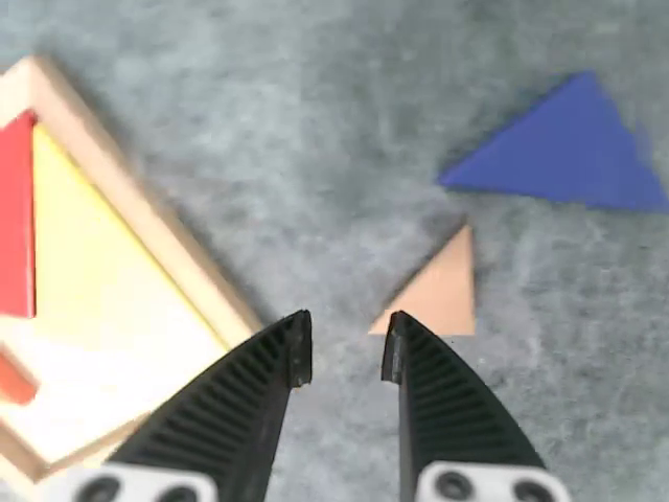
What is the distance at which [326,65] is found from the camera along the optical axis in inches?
5.25

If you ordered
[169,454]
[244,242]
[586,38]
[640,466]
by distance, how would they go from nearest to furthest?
1. [169,454]
2. [586,38]
3. [244,242]
4. [640,466]

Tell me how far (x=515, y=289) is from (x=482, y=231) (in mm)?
23

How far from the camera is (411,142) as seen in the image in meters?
0.139

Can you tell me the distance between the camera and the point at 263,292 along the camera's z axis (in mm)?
159

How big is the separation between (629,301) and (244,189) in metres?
0.128

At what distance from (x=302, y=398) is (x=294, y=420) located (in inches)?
0.42

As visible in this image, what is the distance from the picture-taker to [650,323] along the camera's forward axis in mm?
155

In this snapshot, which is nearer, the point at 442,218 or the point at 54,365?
the point at 442,218

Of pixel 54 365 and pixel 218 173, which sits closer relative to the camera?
pixel 218 173

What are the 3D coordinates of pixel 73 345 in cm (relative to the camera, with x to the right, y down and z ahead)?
(-9.6, 3.3, 16.7)

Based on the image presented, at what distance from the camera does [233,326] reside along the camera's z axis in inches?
6.03

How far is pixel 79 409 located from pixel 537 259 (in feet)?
0.564

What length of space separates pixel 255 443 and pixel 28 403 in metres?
0.134

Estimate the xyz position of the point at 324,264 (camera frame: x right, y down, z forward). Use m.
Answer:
(-0.007, 0.004, 0.154)

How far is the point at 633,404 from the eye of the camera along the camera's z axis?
166 millimetres

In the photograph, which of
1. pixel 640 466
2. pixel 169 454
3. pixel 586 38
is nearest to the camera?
pixel 169 454

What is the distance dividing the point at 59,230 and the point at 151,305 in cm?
3.6

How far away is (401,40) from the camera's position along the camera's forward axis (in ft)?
0.427

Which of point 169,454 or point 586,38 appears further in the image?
point 586,38

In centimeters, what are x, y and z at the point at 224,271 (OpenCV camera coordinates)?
(-4.0, 0.7, 15.7)

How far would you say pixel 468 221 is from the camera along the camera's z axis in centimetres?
14.6

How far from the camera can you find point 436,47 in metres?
0.130
